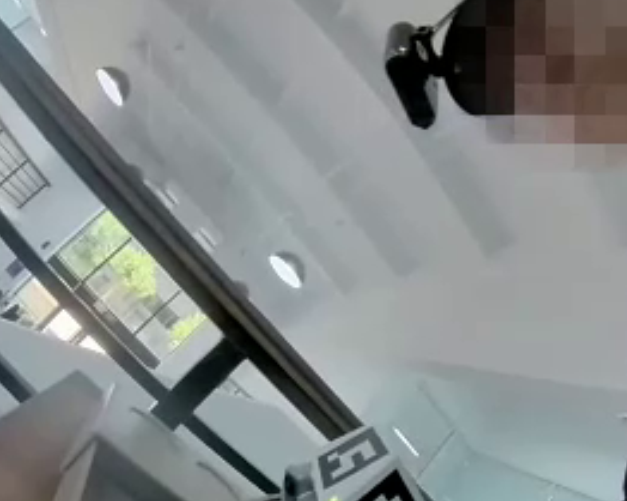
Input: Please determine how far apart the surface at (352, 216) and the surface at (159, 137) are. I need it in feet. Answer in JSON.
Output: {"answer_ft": 14.6}
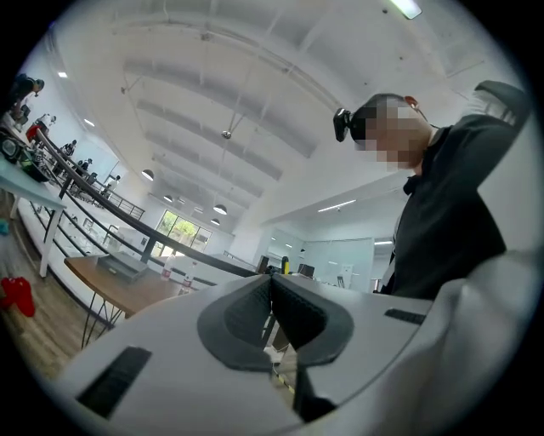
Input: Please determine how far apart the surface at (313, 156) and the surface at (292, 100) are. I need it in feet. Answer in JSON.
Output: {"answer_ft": 4.0}
